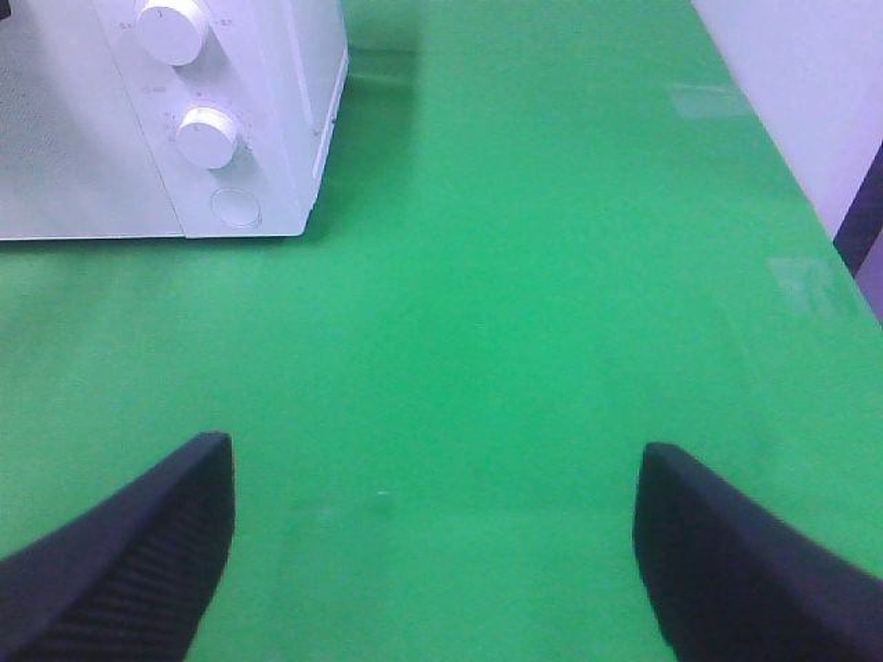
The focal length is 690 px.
From the fingertips, the distance to the round button at x=170, y=26 comes to 363mm.
In the gripper's forward direction, the gap from the tips to the white microwave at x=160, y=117 measures 363mm.
In the plane at right angles to the fingers, the tool must move to align with the white microwave by 173mm to the left and 25mm up.
